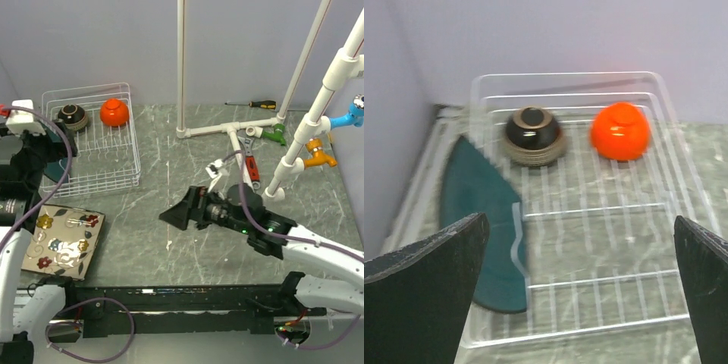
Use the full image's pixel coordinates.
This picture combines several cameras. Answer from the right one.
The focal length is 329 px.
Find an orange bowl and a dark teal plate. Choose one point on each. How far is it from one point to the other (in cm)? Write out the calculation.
Orange bowl: pixel (621, 130), depth ≈ 53.7 cm
Dark teal plate: pixel (474, 189), depth ≈ 35.9 cm
Difference across the image ≈ 20.0 cm
Depth difference = 53.7 − 35.9 = 17.8 cm
Total distance = √(difference across the image² + depth difference²) = √(20.0² + 17.8²) = 26.8 cm
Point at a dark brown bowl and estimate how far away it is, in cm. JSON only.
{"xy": [533, 136], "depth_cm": 51.1}
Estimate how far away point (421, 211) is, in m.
0.519
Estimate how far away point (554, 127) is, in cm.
53.3
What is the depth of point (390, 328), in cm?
7.9
